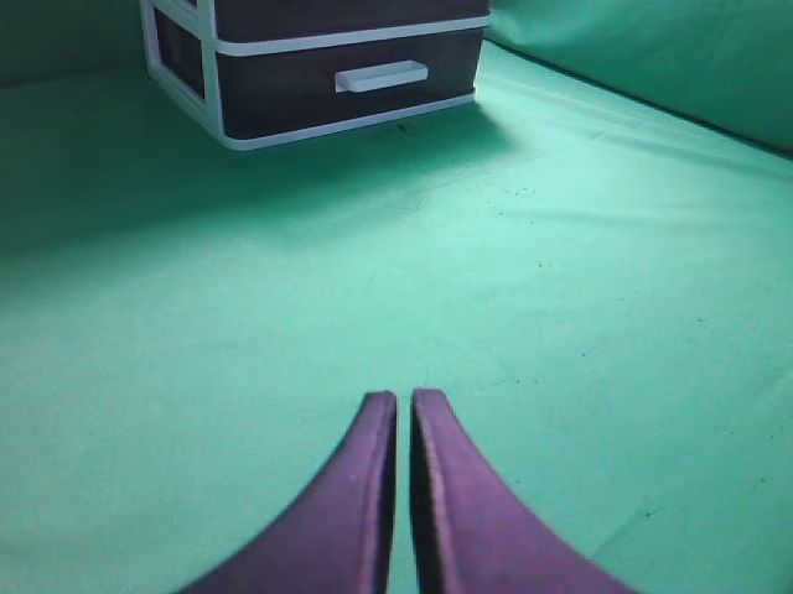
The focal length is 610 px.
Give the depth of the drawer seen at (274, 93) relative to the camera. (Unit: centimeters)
60.0
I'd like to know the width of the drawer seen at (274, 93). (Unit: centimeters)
7.9
